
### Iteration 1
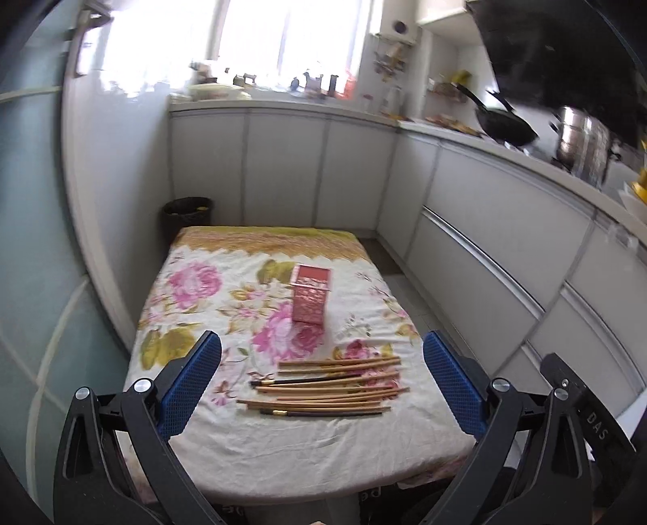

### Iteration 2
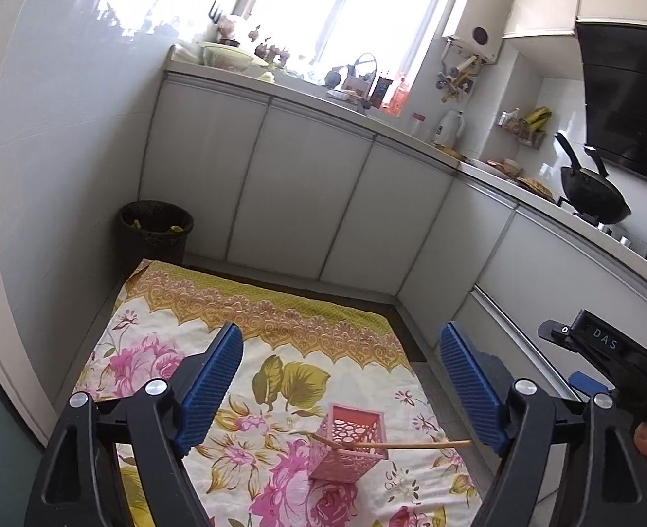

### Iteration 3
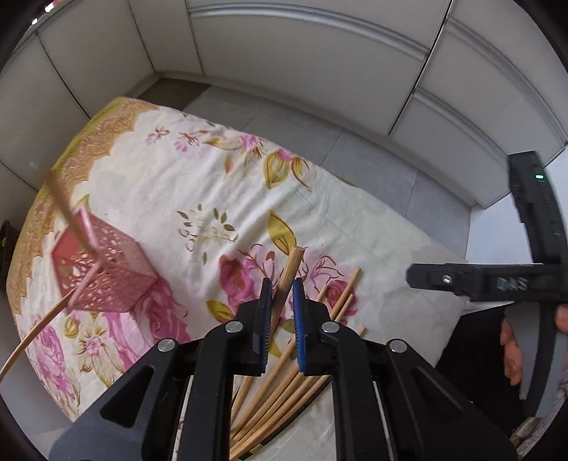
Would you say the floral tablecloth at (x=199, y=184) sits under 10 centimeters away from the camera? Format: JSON {"result": false}
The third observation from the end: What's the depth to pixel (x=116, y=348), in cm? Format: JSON {"result_cm": 42.2}
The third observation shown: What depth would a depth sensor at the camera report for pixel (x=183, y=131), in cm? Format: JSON {"result_cm": 25.6}
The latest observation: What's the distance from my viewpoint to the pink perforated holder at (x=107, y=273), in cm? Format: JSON {"result_cm": 12.6}
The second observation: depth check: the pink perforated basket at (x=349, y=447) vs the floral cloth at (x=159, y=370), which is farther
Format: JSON {"result": "floral cloth"}
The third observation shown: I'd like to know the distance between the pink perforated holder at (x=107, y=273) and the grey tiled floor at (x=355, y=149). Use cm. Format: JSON {"result_cm": 68.0}
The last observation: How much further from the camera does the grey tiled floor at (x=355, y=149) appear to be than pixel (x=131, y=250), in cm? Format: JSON {"result_cm": 45.9}
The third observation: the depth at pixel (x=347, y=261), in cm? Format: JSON {"result_cm": 20.0}
